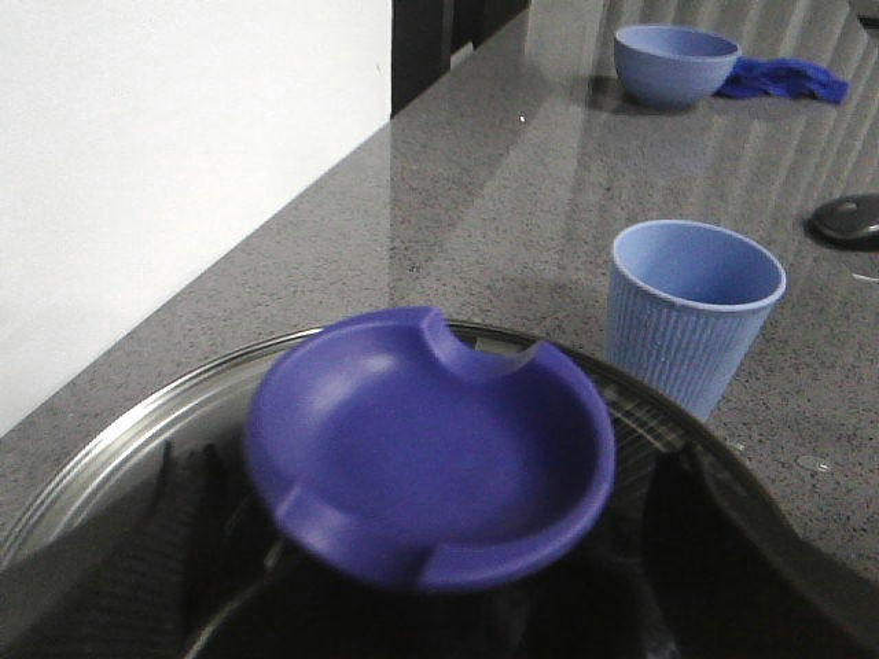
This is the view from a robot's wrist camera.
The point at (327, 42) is 112 mm above the work surface.
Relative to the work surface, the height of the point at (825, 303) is 0 mm.
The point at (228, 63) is 132 mm above the work surface.
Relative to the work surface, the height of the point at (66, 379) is 0 mm.
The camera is 278 mm above the work surface.
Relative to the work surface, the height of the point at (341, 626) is 142 mm.
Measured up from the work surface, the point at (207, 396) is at 147 mm.
